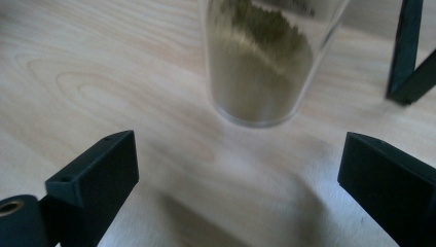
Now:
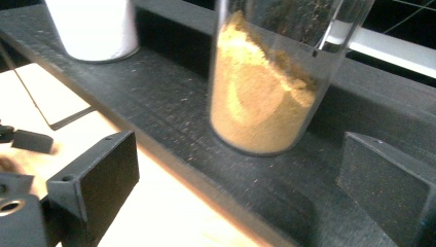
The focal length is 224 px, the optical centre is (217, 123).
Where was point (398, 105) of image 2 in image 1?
out of view
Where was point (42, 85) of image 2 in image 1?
out of view
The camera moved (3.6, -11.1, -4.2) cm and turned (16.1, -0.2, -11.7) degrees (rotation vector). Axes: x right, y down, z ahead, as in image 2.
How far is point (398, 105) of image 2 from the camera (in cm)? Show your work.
Same point in image 1: out of view, so can't triangulate
Depth ≈ 17.2 cm
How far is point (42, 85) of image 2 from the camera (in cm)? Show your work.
Same point in image 1: out of view, so can't triangulate
Depth ≈ 38.1 cm
